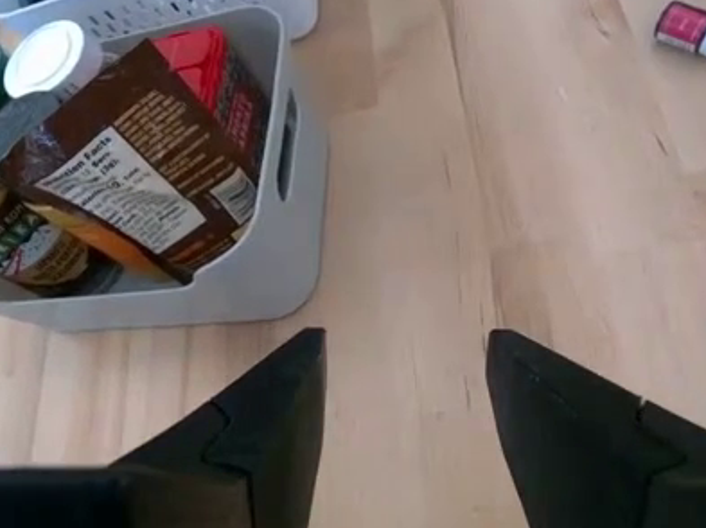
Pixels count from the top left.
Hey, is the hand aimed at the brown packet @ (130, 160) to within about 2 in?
Nope

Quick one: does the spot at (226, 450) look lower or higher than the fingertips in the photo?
Lower

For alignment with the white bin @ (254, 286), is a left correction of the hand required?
Yep

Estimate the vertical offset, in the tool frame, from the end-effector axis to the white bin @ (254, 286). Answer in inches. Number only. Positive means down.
+1.7

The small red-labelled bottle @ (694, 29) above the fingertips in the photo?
Yep

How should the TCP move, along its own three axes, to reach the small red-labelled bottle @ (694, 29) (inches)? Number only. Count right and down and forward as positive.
+6.0, -2.5, +8.0

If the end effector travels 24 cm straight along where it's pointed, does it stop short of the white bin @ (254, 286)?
Nope

